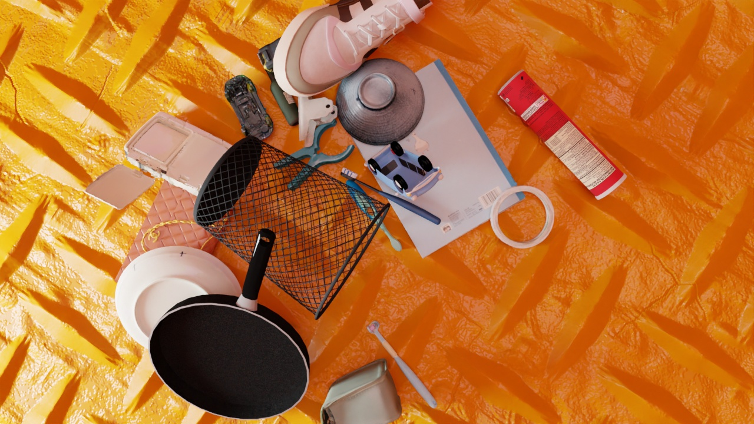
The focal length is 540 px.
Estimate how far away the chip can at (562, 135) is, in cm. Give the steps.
Edges: (507, 80), (614, 189)
Actual size across the view ~ 22.4 cm
Apparent size = sqrt((614 - 507)**2 + (189 - 80)**2) = 153 px
Depth = focal length * actual size / apparent size = 540 * 22.4 / 153 = 79.1 cm
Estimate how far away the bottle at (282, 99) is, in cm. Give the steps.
Edges: (268, 71), (297, 124)
Actual size across the view ~ 9.3 cm
Apparent size = sqrt((297 - 268)**2 + (124 - 71)**2) = 60 px
Depth = focal length * actual size / apparent size = 540 * 9.3 / 60 = 83.7 cm
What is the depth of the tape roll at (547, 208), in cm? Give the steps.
Edges: (489, 218), (554, 218)
Actual size across the view ~ 9.6 cm
Apparent size = 554 - 489 = 65 px
Depth = focal length * actual size / apparent size = 540 * 9.6 / 65 = 79.8 cm
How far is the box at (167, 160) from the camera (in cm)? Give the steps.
Edges: (191, 125), (117, 209)
Actual size across the view ~ 16.3 cm
Apparent size = sqrt((191 - 117)**2 + (209 - 125)**2) = 112 px
Depth = focal length * actual size / apparent size = 540 * 16.3 / 112 = 78.6 cm
